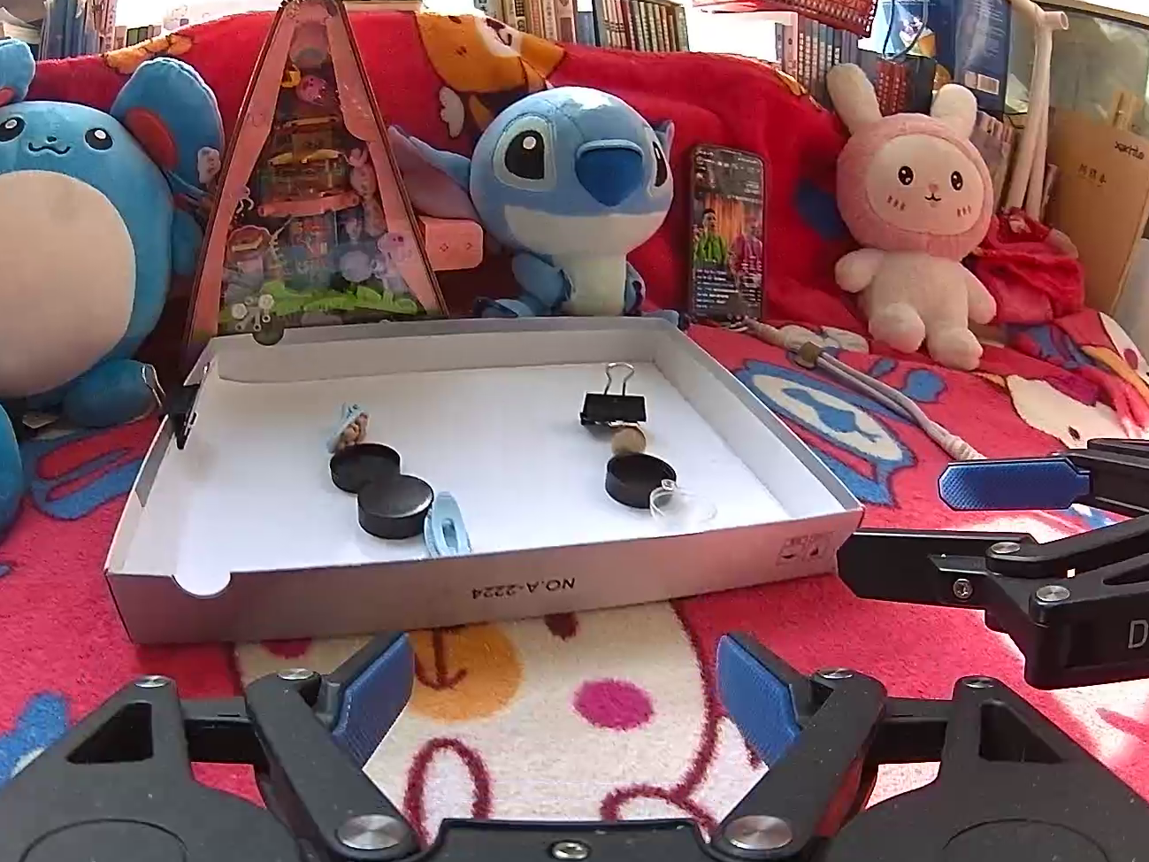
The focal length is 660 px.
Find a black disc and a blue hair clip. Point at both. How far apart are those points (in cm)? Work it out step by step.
Black disc: pixel (394, 508), depth ≈ 26.4 cm
Blue hair clip: pixel (452, 527), depth ≈ 26.0 cm
Offset in the image plane ≈ 2.6 cm
Depth offset = 26.4 - 26.0 = 0.4 cm
Distance = sqrt(offset in the image plane^2 + depth offset^2) = sqrt(2.6^2 + 0.4^2) = 2.6 cm
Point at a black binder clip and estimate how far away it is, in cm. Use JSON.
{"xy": [605, 408], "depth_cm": 35.4}
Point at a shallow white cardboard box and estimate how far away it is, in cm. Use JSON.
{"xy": [236, 540], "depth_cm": 25.0}
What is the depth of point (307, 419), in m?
0.339
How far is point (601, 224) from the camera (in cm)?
40.6
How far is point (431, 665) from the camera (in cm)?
21.6
